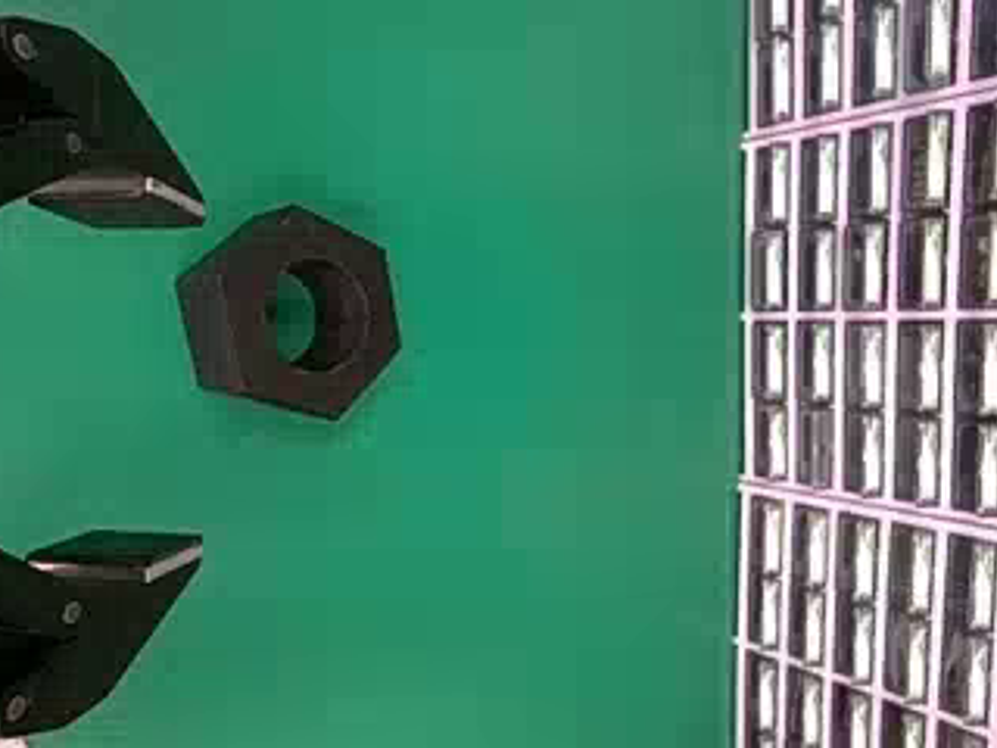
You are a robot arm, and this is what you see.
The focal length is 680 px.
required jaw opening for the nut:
97 millimetres.
